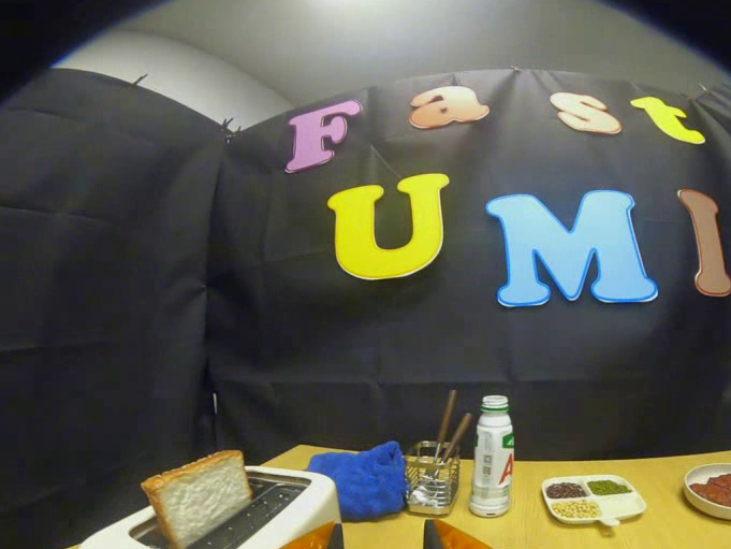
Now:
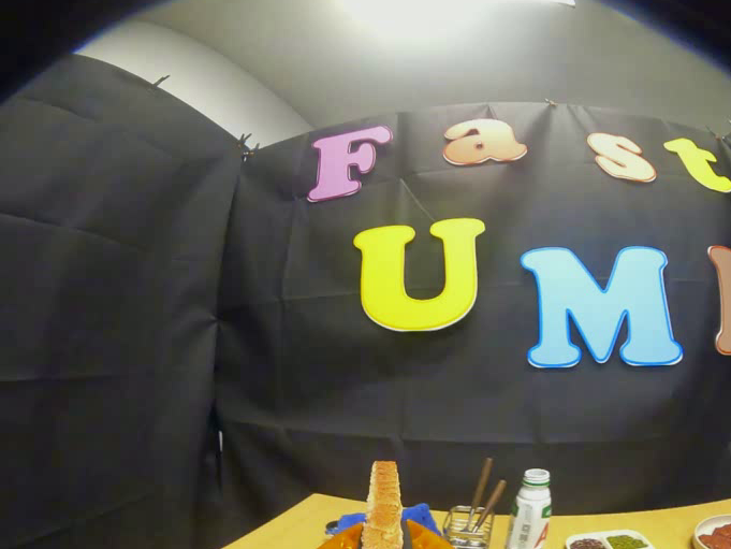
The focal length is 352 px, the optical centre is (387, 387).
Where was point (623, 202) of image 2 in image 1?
[587, 152]
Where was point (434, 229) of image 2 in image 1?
[401, 185]
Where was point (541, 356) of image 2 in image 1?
[510, 295]
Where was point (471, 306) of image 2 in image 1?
[438, 252]
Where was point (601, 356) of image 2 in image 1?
[572, 293]
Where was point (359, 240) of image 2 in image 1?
[332, 201]
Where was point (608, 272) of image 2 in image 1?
[573, 214]
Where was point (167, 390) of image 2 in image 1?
[161, 354]
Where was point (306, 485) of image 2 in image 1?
[292, 438]
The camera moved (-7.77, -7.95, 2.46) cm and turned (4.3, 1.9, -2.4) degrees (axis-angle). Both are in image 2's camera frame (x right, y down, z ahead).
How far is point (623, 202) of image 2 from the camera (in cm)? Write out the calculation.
Same point in image 1: (587, 152)
Lens distortion: too large to triangulate
Estimated depth ≈ 57.5 cm
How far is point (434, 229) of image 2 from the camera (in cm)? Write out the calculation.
Same point in image 1: (401, 185)
Lens distortion: too large to triangulate
Estimated depth ≈ 74.5 cm
